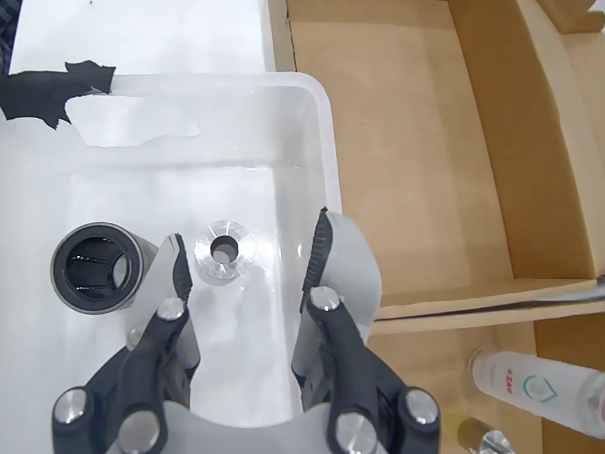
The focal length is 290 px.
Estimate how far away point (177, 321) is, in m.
0.08
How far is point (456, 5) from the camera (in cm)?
28.6
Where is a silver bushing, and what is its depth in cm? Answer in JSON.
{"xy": [224, 258], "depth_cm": 19.2}
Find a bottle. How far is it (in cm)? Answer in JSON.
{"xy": [549, 391], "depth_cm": 16.8}
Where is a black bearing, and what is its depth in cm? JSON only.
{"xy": [93, 274], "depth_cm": 18.6}
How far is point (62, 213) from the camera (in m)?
0.23
